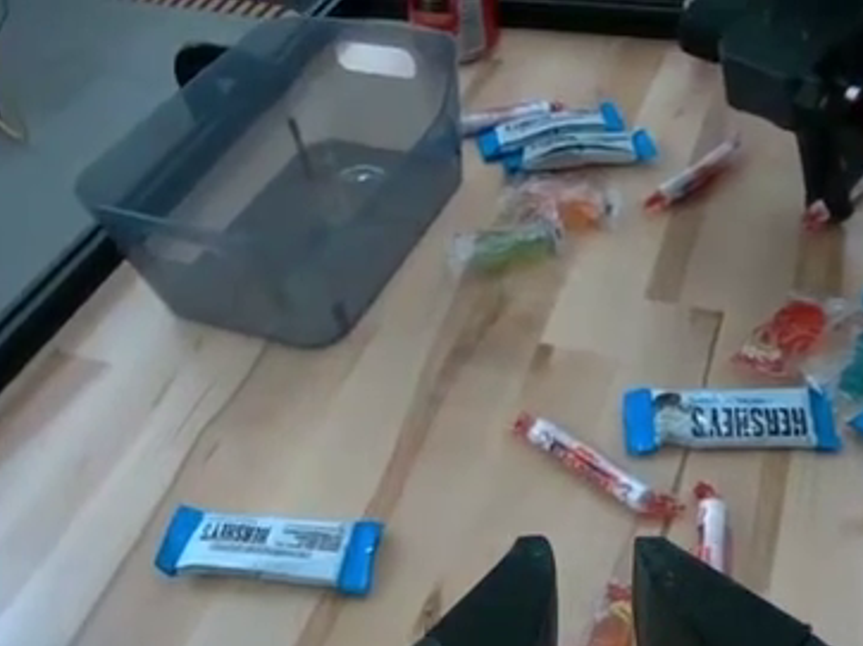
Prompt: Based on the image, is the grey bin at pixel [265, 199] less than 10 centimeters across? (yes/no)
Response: no

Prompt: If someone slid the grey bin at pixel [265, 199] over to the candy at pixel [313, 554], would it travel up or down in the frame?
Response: down

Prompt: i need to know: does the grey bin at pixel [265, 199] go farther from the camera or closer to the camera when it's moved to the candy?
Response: closer

